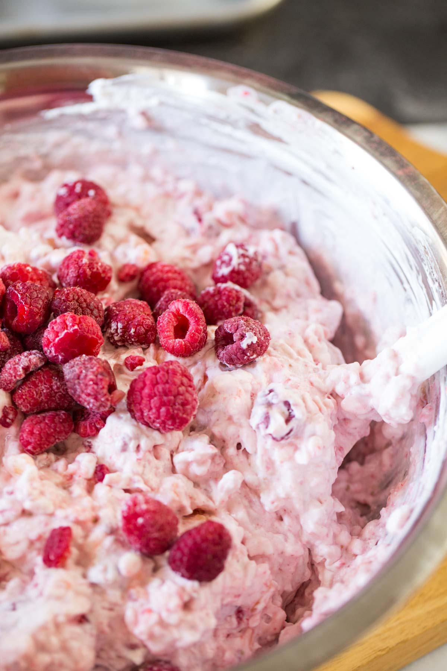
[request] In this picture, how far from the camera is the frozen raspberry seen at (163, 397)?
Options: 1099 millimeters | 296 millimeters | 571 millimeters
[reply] 296 millimeters
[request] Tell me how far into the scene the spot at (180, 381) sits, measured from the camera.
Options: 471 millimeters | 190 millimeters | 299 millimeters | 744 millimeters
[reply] 299 millimeters
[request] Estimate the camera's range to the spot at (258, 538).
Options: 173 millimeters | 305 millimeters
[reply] 305 millimeters
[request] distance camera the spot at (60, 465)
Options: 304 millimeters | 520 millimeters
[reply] 304 millimeters
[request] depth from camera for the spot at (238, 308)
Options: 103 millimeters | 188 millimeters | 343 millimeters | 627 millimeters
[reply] 343 millimeters
